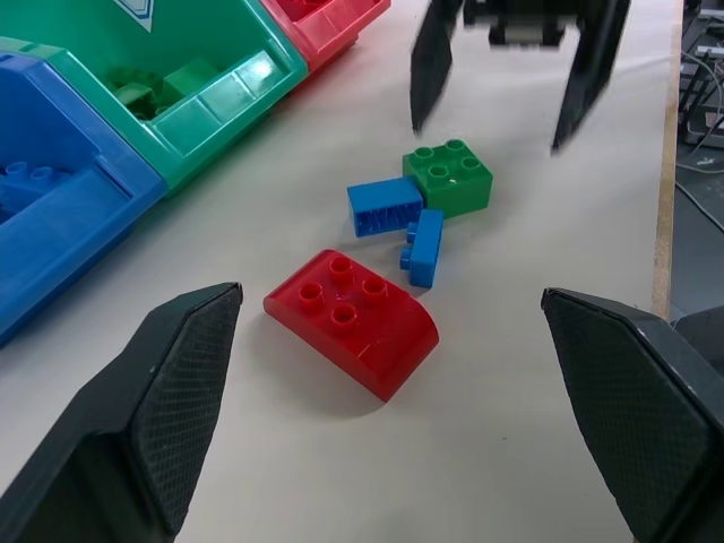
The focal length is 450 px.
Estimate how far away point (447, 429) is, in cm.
13.6
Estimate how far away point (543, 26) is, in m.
0.20
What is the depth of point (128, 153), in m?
0.19
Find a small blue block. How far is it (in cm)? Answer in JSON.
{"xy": [419, 259], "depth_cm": 17.5}
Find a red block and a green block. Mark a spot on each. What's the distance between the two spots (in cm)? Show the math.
Red block: pixel (351, 313), depth ≈ 15.2 cm
Green block: pixel (454, 180), depth ≈ 19.6 cm
Offset in the image plane ≈ 7.0 cm
Depth offset = 19.6 - 15.2 = 4.4 cm
Total distance = √(offset in the image plane² + depth offset²) = √(7.0² + 4.4²) = 8.3 cm
